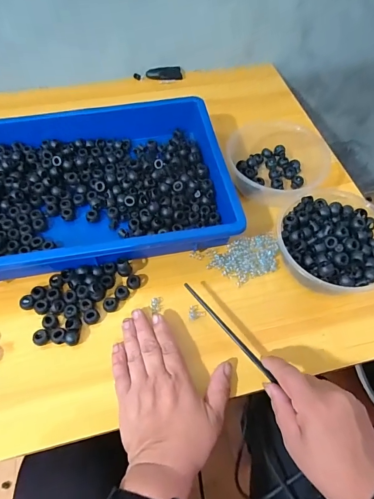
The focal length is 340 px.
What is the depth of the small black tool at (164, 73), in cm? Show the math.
Opposite edges: (145, 75), (182, 73)
Physical size across the view ≈ 7.1 cm
Size in pixels = √((182 − 145)² + (75 − 73)²) = 37 px
Depth = focal length × physical size / size in pixels = 340 × 7.1 / 37 = 65.2 cm
